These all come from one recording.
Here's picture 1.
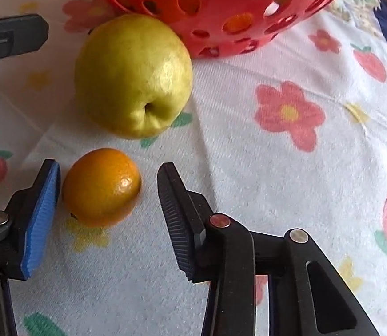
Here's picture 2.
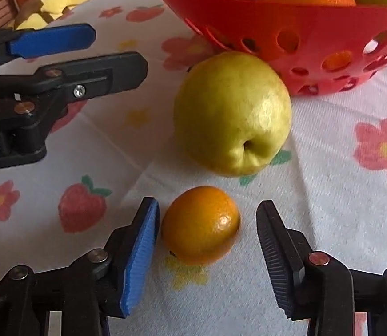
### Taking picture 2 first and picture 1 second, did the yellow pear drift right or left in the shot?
left

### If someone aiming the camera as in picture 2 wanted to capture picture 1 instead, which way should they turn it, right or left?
right

